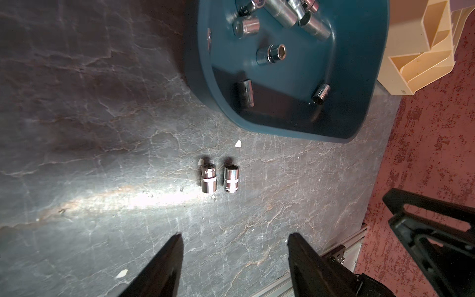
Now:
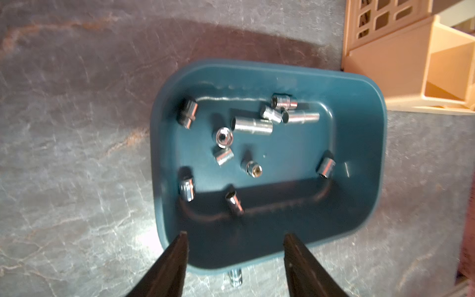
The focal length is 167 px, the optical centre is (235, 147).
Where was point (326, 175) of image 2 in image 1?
[323, 99]
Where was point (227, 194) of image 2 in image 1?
[242, 80]
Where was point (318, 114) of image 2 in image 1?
[328, 32]
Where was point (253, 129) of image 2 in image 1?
[279, 10]
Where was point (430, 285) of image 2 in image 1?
[350, 226]
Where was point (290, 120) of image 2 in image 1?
[309, 23]
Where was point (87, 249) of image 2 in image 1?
[25, 84]
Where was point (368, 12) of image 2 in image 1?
out of view
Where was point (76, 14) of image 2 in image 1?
out of view
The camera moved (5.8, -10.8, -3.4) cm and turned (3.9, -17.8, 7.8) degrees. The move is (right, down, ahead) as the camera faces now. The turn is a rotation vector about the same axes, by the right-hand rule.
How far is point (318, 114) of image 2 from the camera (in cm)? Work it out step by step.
Match in image 1: (328, 32)
Lens distortion: small, but non-square pixels can throw off triangulation
Estimated depth ≈ 21.7 cm
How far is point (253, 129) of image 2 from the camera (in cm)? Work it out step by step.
Match in image 1: (279, 10)
Lens distortion: small, but non-square pixels can throw off triangulation
Estimated depth ≈ 19.1 cm
